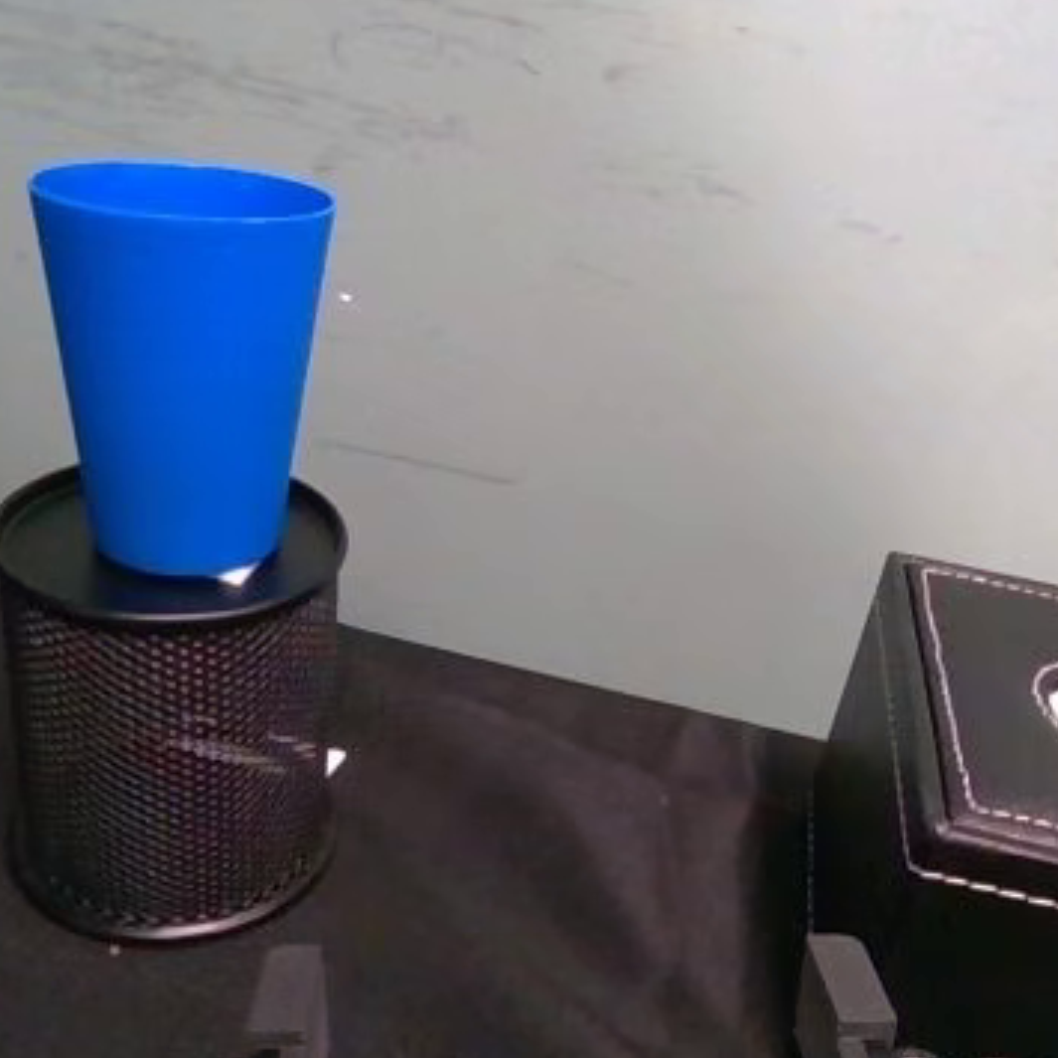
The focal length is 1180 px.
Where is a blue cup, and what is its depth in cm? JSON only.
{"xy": [186, 269], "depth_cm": 22.4}
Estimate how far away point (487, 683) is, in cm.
41.4
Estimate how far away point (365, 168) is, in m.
0.627
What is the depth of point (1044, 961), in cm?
22.8
